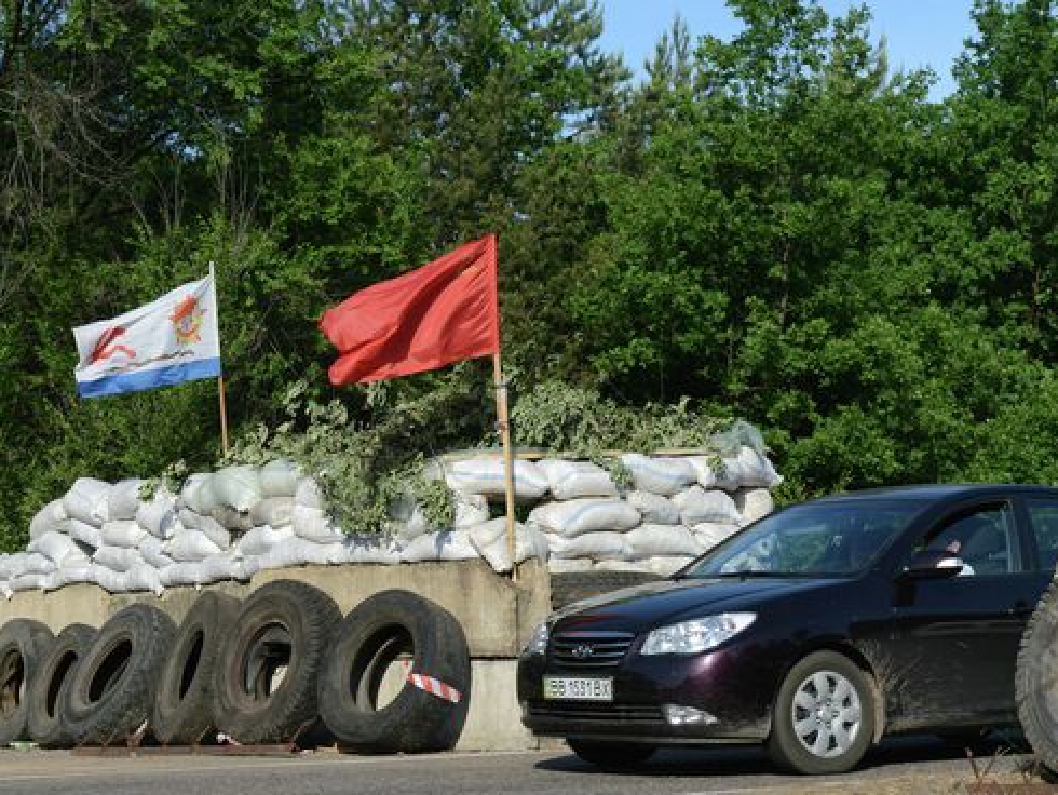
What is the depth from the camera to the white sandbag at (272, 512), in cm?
1701.6
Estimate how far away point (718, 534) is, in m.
16.000
